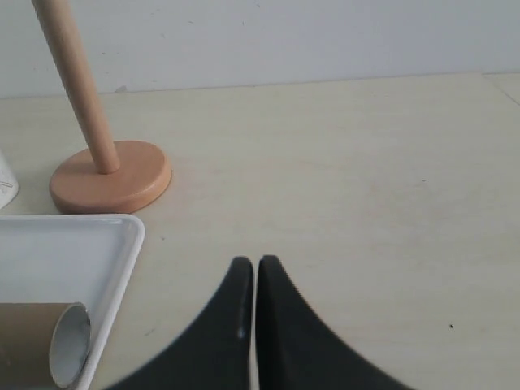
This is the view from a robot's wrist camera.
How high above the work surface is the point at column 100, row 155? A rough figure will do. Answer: about 0.04 m
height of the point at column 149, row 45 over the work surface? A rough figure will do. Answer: about 0.08 m
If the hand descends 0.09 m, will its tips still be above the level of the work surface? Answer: yes
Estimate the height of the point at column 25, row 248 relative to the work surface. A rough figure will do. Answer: about 0.00 m
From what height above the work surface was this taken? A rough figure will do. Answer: about 0.26 m
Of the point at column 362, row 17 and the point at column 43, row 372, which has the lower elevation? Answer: the point at column 43, row 372
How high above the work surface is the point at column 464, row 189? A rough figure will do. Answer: about 0.00 m
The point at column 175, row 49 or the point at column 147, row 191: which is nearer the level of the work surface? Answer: the point at column 147, row 191
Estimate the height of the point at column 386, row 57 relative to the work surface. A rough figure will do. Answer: about 0.03 m
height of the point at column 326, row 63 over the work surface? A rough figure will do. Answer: about 0.03 m
